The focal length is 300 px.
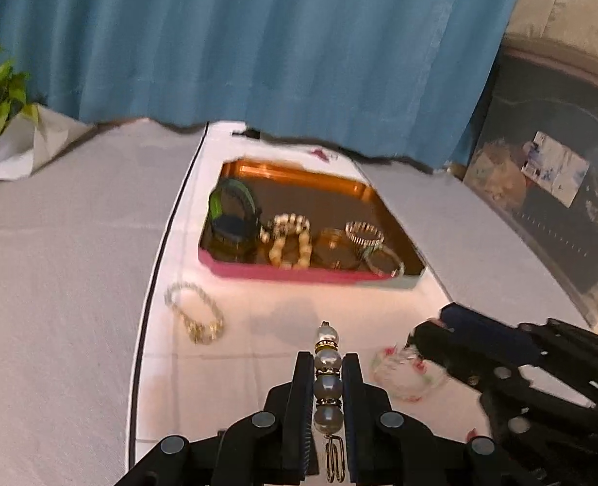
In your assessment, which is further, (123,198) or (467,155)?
(467,155)

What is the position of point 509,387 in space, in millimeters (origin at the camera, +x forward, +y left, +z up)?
(80, -78, -51)

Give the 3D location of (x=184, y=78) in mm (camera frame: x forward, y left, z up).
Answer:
(507, 234, 337)

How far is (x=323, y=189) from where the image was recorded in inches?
19.28

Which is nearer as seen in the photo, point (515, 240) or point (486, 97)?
point (515, 240)

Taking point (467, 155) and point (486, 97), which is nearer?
point (486, 97)

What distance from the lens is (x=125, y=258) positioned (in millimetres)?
268

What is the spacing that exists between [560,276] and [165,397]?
0.681m

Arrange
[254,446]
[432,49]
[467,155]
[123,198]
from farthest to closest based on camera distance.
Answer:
[467,155] → [432,49] → [123,198] → [254,446]

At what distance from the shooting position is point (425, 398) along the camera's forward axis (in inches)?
8.08

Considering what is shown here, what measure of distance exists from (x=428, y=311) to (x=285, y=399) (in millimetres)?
253

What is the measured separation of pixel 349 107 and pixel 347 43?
0.468 feet

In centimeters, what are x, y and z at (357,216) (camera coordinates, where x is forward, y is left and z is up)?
(43.7, -8.7, 4.1)

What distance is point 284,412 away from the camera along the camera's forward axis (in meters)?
0.080

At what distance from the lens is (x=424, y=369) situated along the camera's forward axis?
0.230 meters

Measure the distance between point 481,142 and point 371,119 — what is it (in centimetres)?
36.2

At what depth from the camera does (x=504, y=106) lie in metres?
0.578

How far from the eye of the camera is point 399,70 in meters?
0.508

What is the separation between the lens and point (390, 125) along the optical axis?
0.580 meters

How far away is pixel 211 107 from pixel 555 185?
29.29 inches

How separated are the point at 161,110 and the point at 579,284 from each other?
0.933 metres

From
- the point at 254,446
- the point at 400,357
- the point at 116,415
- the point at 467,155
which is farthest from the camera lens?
the point at 467,155

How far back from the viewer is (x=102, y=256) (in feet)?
0.861
